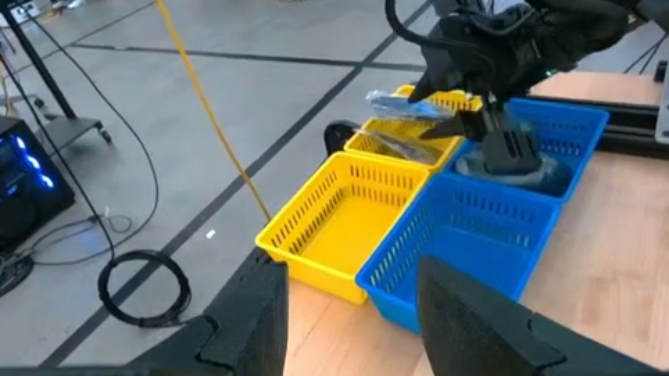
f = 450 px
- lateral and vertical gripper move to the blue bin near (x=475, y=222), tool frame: 5.8 inches right, 4.6 inches down
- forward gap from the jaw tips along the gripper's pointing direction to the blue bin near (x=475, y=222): 11.7 inches
